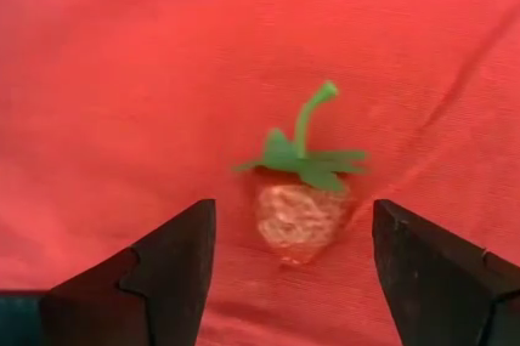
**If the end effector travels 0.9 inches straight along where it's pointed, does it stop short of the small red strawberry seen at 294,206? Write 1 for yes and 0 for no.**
0

